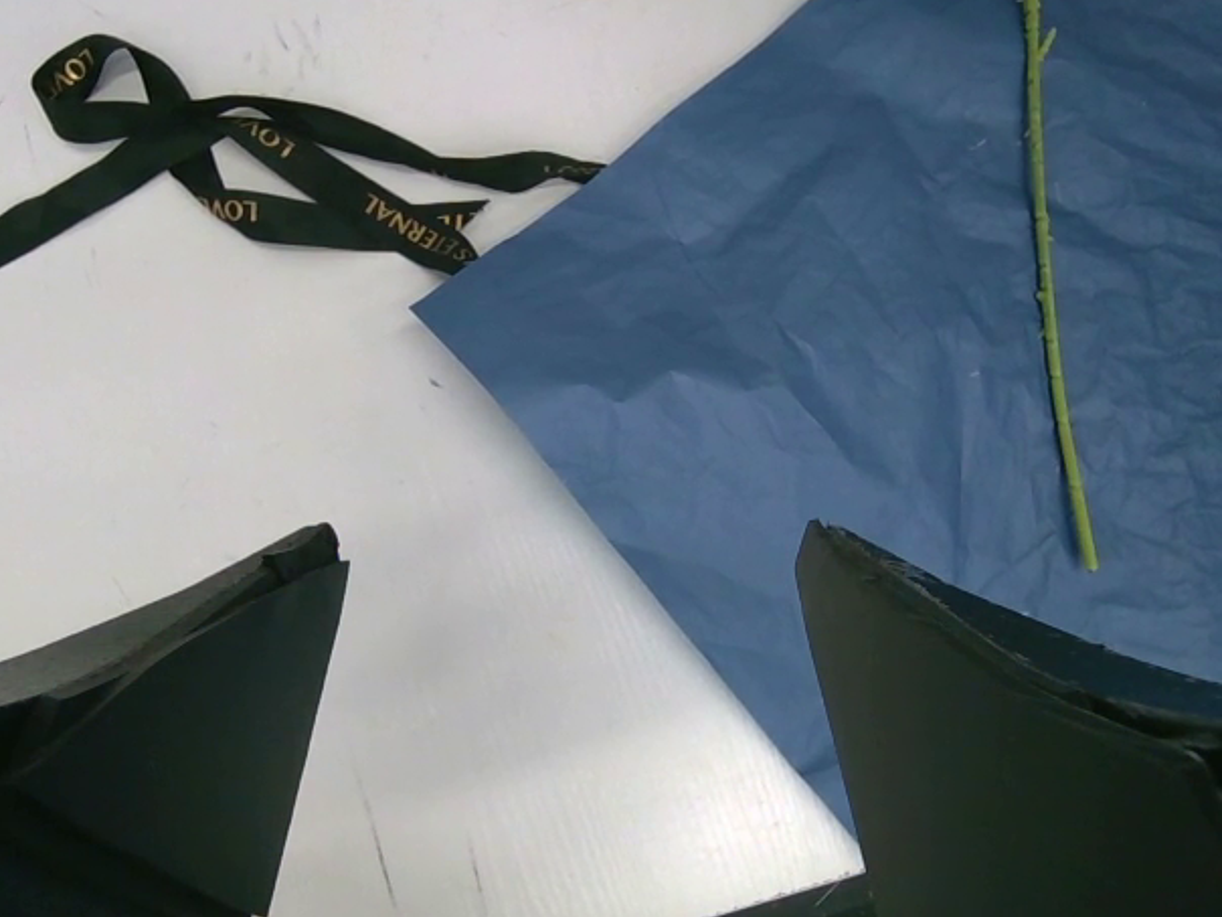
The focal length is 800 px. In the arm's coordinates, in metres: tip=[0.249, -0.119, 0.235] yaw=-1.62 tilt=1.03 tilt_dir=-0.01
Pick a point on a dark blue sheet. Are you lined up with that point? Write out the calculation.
Dark blue sheet: pixel (769, 328)
Spot straight below the gripper: (608, 557)
Gap right in the image ≈ 0.076 m
Gap up in the image ≈ 0.106 m
Image right, in the arm's axes = (cos(yaw), sin(yaw)) = (cos(-1.62), sin(-1.62)) = (-0.049, -0.999)
Image up, in the arm's axes = (-sin(yaw), cos(yaw)) = (0.999, -0.049)
Move = gap right * image right + gap up * image up = 0.076 * (-0.049, -0.999) + 0.106 * (0.999, -0.049) = (0.102, -0.081) m
New position = tip + move = (0.249, -0.119) + (0.102, -0.081) = (0.351, -0.200) m
Length of the move = sqrt(0.102^2 + (-0.081)^2) = 0.130 m
Lined up (within 0.02 m)? 0.130 >= 0.02, so no
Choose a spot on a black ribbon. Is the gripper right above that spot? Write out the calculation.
Black ribbon: pixel (166, 130)
Spot straight below the gripper: (608, 557)
Gap right in the image ≈ -0.225 m
Gap up in the image ≈ 0.215 m
Image right, in the arm's axes = (cos(yaw), sin(yaw)) = (cos(-1.62), sin(-1.62)) = (-0.049, -0.999)
Image up, in the arm's axes = (-sin(yaw), cos(yaw)) = (0.999, -0.049)
Move = gap right * image right + gap up * image up = -0.225 * (-0.049, -0.999) + 0.215 * (0.999, -0.049) = (0.226, 0.214) m
New position = tip + move = (0.249, -0.119) + (0.226, 0.214) = (0.475, 0.095) m
Length of the move = sqrt(0.226^2 + 0.214^2) = 0.311 m
Lined up (within 0.02 m)? 0.311 >= 0.02, so no
